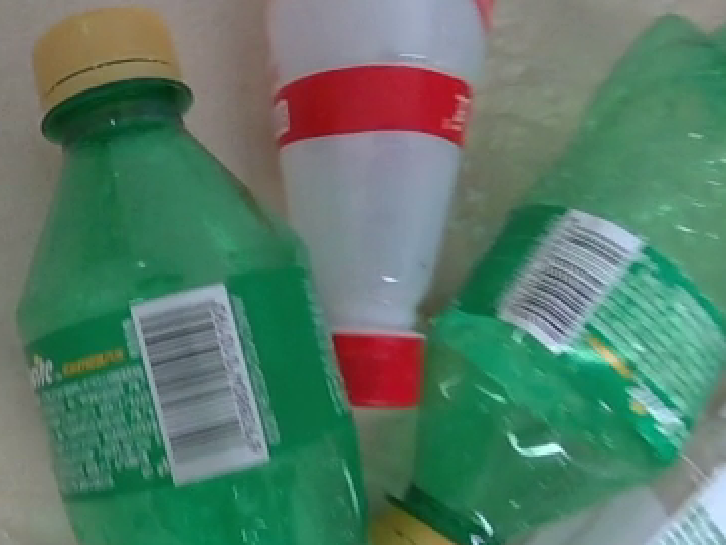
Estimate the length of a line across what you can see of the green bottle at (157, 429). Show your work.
Physical size ≈ 5.5 cm
Edges: (54, 456), (340, 383)
Size in pixels = sqrt((340 - 54)^2 + (456 - 383)^2) = 295 px
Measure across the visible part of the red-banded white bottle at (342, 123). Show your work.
Physical size ≈ 4.5 cm
Edges: (275, 122), (466, 127)
Size in pixels = sqrt((466 - 275)^2 + (127 - 122)^2) = 191 px
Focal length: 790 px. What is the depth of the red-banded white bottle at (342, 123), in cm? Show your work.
Depth = focal length * physical size / size in pixels = 790 * 4.5 / 191 = 18.6 cm
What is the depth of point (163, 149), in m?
0.16
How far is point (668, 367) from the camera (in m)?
0.17
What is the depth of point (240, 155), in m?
0.21
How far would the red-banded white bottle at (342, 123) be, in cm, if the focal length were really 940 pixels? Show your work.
Depth = focal length * physical size / size in pixels = 940 * 4.5 / 191 = 22.1 cm
